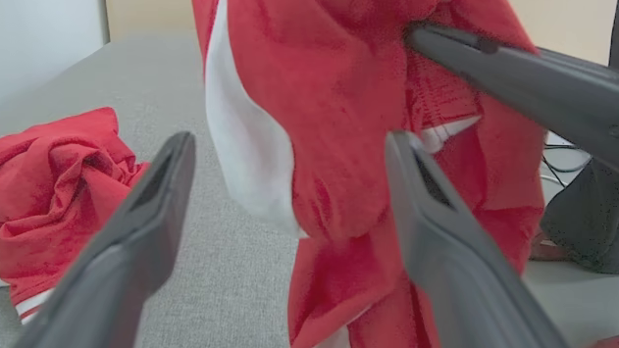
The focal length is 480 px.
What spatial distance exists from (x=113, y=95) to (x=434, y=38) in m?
0.67

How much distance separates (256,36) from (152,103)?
58.2 cm

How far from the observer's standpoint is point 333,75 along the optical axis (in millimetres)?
165

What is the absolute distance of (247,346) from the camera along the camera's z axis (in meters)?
0.33

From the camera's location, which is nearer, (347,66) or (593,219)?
(347,66)

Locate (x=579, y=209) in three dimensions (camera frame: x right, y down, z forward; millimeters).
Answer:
(470, 61, 868)

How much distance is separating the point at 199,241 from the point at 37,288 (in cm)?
13.0

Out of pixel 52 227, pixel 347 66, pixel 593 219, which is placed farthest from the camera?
pixel 593 219

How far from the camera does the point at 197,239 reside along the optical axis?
41.0 centimetres

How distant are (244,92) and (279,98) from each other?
13 millimetres

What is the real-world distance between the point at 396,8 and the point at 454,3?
21 mm

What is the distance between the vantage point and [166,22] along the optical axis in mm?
1133

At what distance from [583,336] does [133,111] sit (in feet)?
2.48

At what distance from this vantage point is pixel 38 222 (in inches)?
12.77

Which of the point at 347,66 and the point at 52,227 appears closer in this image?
the point at 347,66

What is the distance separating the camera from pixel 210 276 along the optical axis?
376 millimetres

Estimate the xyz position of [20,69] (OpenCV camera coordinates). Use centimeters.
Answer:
(-52.9, -19.1, 83.9)

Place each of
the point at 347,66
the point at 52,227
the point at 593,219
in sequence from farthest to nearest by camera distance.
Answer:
the point at 593,219 → the point at 52,227 → the point at 347,66

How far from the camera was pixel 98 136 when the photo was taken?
377 millimetres

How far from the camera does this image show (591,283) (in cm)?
87.9

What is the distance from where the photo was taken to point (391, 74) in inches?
6.72

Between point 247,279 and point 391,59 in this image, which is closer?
point 391,59

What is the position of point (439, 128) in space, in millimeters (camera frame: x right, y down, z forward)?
(47, -16, 176)
